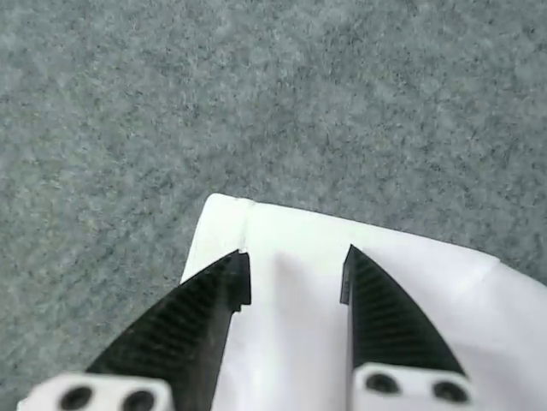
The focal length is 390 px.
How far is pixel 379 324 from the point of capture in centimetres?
9.7

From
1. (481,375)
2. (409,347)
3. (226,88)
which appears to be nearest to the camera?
(409,347)

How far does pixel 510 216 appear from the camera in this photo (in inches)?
6.09

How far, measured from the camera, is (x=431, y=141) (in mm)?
162

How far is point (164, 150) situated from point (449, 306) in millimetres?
134

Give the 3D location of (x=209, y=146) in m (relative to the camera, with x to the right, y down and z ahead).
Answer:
(-0.026, -0.025, 0.175)

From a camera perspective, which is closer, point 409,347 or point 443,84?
point 409,347

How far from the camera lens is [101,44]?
0.191 m

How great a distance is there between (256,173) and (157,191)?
0.047 m

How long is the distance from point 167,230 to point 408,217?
10.5cm

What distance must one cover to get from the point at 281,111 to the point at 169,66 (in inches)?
2.30

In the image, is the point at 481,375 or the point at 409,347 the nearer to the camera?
the point at 409,347

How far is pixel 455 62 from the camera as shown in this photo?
0.163m

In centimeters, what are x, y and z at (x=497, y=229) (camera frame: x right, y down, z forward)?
(9.1, 1.1, 15.5)

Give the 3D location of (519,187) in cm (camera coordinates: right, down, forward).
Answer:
(10.0, -0.6, 15.5)

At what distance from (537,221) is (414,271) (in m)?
0.055

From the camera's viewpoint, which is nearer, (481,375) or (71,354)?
(481,375)

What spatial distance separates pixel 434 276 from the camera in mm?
143

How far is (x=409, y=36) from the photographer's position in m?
0.166

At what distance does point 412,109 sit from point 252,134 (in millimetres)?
69

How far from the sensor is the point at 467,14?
0.164m

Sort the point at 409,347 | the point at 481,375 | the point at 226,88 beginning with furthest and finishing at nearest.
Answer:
the point at 226,88
the point at 481,375
the point at 409,347

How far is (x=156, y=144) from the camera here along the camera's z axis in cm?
18.0
